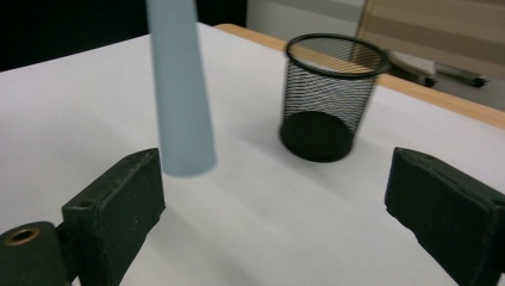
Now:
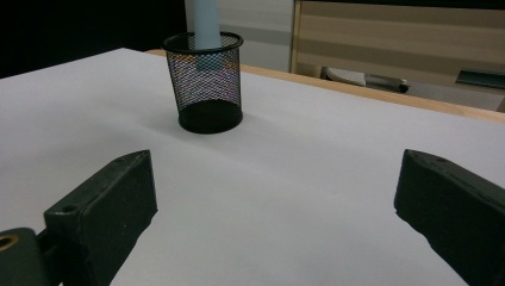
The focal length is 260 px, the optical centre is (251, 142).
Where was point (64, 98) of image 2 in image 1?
[148, 85]
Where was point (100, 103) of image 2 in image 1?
hidden
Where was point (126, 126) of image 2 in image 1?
[222, 136]
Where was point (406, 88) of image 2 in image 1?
[482, 83]
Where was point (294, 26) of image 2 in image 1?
[368, 1]
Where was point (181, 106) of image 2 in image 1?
[292, 127]
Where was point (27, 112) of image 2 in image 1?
[115, 101]
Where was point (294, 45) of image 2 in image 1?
[363, 23]
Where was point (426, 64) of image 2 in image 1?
out of view
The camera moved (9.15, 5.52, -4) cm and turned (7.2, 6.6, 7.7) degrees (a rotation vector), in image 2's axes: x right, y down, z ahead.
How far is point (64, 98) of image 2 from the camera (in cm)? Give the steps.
Match in image 1: (148, 85)
Lens distortion: small
With the camera's turn undone = (148, 85) rotated by (-7.2, -6.6, -7.7) degrees = (109, 133)
Shift in x = 109 - 64 = 45 px
Pixels from centre = 109 - 251 = -142 px
Depth = (focal length · move right - pixels from centre · move ahead) / shift = (260 · 9.15 - (-142) · (-4)) / 45 = (2379 - 568) / 45 = 1811 / 45 = 40.2 cm
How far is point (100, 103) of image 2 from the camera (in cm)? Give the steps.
Match in image 1: hidden, so can't triangulate
Estimated depth ≈ 37.9 cm
